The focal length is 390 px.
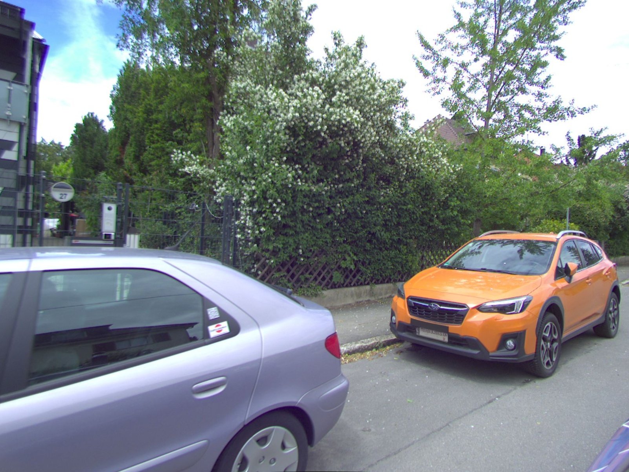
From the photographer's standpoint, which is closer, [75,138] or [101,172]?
[101,172]

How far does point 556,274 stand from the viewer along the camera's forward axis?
464 cm

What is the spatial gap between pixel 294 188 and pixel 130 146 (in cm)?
776

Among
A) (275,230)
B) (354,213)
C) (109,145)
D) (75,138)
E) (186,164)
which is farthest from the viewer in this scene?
(75,138)

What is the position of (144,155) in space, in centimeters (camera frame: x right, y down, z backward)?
(-457, -210, -1056)

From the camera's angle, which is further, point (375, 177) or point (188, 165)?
point (188, 165)

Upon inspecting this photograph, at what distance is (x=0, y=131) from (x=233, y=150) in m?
7.66

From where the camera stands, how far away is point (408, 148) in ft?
26.3

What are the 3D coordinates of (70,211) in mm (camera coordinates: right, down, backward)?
(-11508, -1127, -18643)

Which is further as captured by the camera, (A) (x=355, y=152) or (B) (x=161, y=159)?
(B) (x=161, y=159)

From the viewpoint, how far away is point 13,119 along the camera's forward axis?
33.5ft

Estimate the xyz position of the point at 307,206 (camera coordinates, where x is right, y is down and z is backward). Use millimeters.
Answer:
(-112, -476, -6581)

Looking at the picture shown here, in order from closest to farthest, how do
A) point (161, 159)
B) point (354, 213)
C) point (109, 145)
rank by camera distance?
1. point (354, 213)
2. point (161, 159)
3. point (109, 145)

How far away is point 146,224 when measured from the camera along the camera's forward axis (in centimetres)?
892

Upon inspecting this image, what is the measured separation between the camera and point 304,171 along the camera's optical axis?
650 cm

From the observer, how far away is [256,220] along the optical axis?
21.0ft

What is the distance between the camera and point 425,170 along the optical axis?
816 cm

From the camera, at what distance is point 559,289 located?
14.5ft

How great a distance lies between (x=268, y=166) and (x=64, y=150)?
117ft

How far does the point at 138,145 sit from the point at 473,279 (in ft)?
32.9

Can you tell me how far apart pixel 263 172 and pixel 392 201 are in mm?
2905

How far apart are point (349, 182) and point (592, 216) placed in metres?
14.7

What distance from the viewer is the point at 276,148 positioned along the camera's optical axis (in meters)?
6.20
